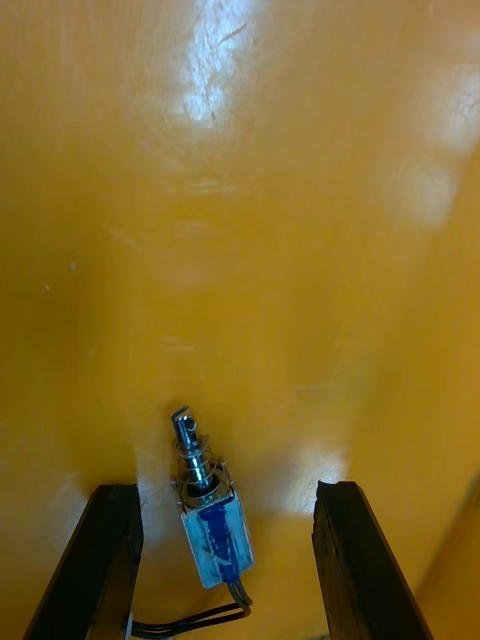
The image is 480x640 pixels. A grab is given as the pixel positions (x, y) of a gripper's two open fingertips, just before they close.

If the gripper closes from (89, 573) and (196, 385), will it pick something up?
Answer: No

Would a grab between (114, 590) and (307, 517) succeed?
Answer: Yes

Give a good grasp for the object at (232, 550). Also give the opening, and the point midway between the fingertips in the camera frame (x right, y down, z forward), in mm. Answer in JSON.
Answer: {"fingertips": [[144, 539], [272, 486]], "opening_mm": 39, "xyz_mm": [-6, 57, 111]}

